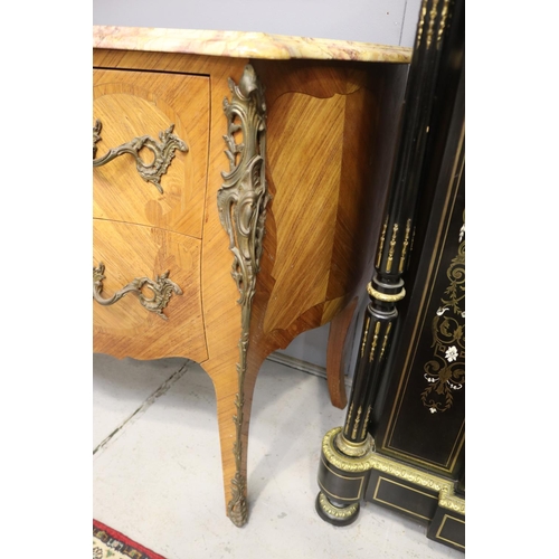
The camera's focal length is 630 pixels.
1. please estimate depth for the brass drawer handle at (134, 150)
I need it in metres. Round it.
approx. 1.03 metres
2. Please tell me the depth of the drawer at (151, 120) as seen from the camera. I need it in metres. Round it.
approx. 1.01 metres
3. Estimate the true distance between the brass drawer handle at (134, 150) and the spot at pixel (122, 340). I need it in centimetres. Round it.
approx. 41 centimetres
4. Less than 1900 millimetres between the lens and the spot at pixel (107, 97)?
yes
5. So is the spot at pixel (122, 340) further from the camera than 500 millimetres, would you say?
yes
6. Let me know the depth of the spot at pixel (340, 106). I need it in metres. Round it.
approx. 1.05 metres
